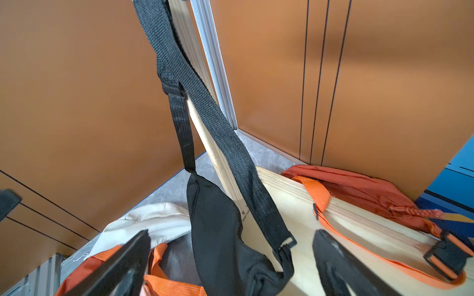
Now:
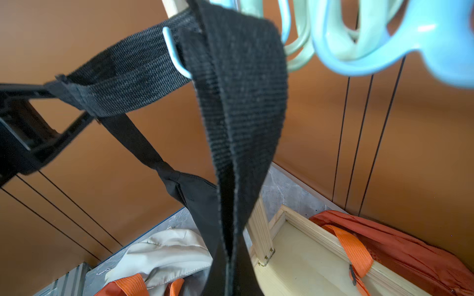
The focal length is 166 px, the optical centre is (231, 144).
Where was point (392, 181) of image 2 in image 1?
[345, 129]
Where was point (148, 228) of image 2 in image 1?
[125, 210]
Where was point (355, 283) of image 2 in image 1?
[317, 218]
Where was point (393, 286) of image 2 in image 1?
[346, 213]
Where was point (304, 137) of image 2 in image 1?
[271, 101]
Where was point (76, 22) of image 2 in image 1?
out of view
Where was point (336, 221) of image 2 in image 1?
[302, 173]
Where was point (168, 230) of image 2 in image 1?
[147, 206]
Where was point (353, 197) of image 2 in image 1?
[316, 151]
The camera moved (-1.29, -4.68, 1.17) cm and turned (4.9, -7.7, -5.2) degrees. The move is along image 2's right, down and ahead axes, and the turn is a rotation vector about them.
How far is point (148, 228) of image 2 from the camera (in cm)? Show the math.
In image 1: (125, 210)
Lens distortion: small, but non-square pixels can throw off triangulation
Depth ≈ 62.8 cm
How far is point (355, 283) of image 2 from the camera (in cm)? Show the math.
In image 1: (317, 218)
Lens distortion: small, but non-square pixels can throw off triangulation
Depth ≈ 32.4 cm
